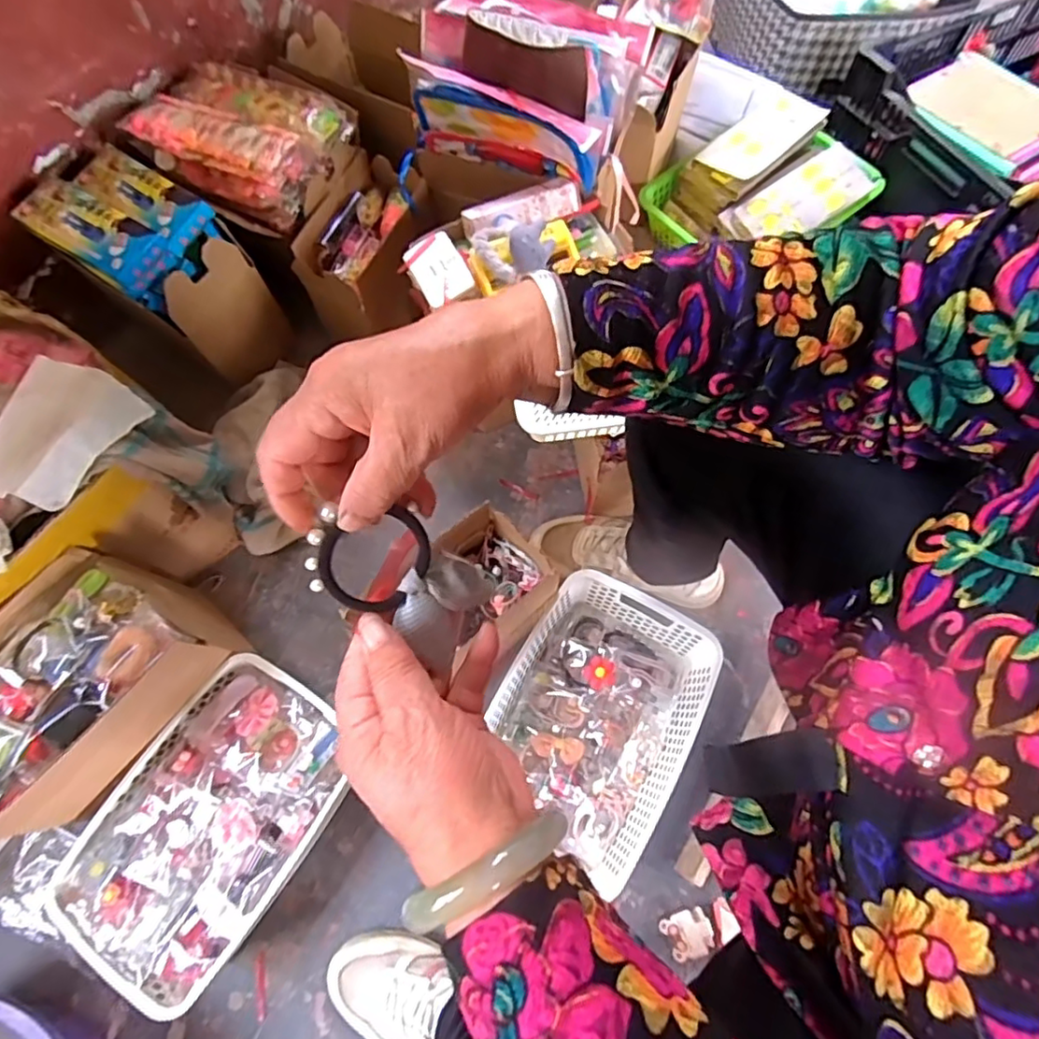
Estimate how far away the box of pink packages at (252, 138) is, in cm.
78.9
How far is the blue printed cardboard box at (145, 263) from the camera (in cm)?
81.1
